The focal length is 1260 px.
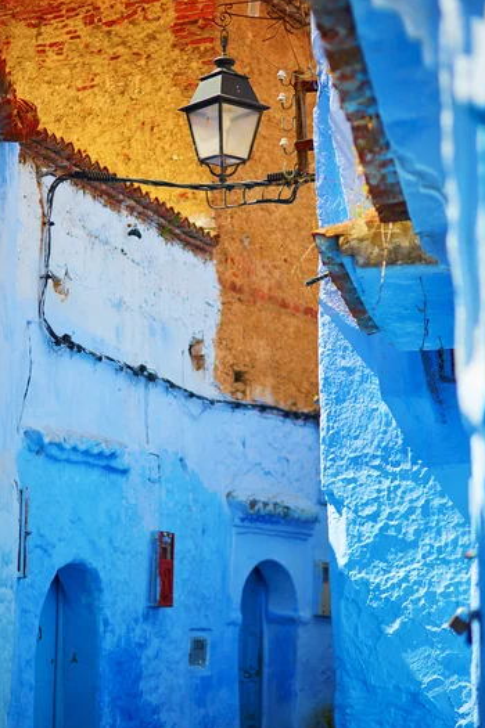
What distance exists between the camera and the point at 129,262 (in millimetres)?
11783

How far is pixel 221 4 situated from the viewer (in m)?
14.1

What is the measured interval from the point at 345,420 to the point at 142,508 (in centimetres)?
374

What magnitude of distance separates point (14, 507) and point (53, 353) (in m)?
1.99

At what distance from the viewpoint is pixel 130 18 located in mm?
14424

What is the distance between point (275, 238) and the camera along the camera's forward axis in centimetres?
1454

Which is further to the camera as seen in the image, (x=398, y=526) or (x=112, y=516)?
(x=112, y=516)

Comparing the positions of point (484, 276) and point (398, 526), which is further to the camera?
point (398, 526)

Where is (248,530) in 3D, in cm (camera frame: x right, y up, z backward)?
(7, -175, -1319)

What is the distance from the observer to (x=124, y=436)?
11272 millimetres

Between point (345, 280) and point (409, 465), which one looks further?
point (409, 465)

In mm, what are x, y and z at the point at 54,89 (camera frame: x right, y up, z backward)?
(-2199, 3222, -14744)

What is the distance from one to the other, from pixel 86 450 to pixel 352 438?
9.88 feet

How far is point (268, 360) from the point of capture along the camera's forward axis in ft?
46.2

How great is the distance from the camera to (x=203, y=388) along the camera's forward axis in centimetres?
1291

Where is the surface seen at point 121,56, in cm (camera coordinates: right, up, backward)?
(-139, 353, -1440)

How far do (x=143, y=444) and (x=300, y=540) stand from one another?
3117mm

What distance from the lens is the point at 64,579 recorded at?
10.7m

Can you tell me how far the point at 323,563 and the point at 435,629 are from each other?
6.64m

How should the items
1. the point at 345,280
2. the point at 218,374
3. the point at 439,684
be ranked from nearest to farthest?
the point at 345,280 → the point at 439,684 → the point at 218,374

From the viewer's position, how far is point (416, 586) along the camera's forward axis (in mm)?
7803

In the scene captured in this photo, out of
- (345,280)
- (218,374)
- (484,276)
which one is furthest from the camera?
(218,374)

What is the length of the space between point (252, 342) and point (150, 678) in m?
4.10
